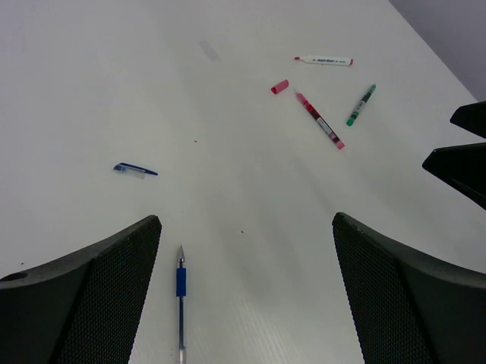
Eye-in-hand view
Operator: From the camera's perspective, if the gripper moves sideways to knock the red pen at (x=301, y=98) aside, is the gripper side closest to the red pen at (x=301, y=98) its left or right?
Robot: right
Operator: After turning this image a quarter turn clockwise, is the red pen at (x=301, y=98) above or below the blue pen at (x=181, y=265)?
Robot: below
Operator: If the wrist rolled 180 degrees so the camera is upside down, would the blue pen at (x=181, y=265) show up to the right or left of the green-ended pen at (x=361, y=104)?
Robot: right
Operator: Cropping away the upper part of the picture bit by bit, which of the red pen at (x=301, y=98) or the blue pen at (x=181, y=265) is the last to remain?
Robot: the blue pen
